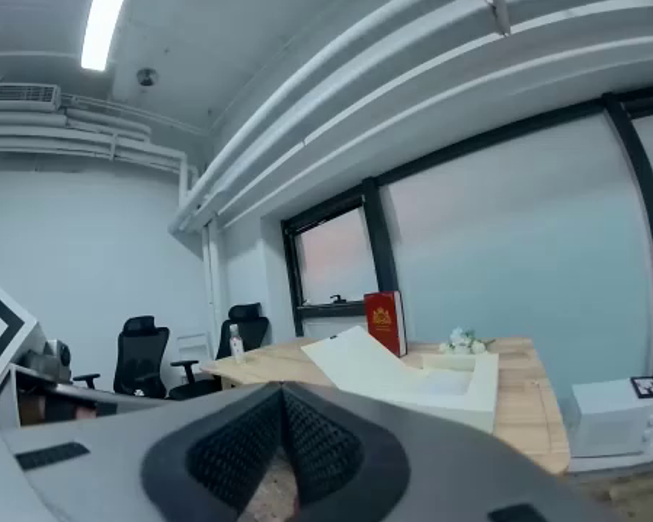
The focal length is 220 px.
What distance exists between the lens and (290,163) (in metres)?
1.54

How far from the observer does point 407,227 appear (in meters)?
1.48

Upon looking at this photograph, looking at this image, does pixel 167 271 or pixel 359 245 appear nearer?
pixel 359 245

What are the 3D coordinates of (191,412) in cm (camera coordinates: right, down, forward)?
(-4.8, 5.6, 6.0)

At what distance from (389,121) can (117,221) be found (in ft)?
8.54

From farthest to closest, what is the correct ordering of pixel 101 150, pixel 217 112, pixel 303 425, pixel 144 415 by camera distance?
pixel 217 112 → pixel 101 150 → pixel 303 425 → pixel 144 415

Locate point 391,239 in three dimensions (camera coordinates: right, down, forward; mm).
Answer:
(458, -152, 1546)

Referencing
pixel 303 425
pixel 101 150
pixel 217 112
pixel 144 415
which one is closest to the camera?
pixel 144 415

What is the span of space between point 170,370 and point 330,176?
94.22 inches

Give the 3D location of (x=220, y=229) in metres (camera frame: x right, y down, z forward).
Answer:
(-1.186, -0.376, 2.276)

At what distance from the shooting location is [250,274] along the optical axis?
196.3 centimetres

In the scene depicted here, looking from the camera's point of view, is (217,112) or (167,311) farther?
(217,112)

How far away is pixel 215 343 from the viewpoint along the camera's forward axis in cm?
204.6

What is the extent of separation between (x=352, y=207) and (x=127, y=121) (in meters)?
2.43

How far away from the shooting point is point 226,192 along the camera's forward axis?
5.436 ft

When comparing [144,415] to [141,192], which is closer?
[144,415]

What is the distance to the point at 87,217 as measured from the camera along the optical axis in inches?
55.02

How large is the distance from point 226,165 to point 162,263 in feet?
4.76

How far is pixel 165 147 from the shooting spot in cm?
183.4

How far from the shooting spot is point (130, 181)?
179.6 cm

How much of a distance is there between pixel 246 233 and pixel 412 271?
148.5cm

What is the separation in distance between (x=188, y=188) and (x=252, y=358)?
7.278 feet

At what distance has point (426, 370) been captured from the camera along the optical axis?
2.200ft
